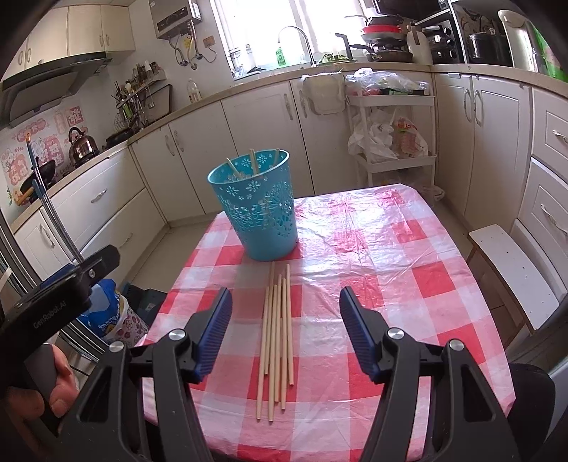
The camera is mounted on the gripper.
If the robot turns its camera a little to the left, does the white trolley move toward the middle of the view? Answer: No
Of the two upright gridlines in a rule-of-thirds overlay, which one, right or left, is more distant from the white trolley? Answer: Left
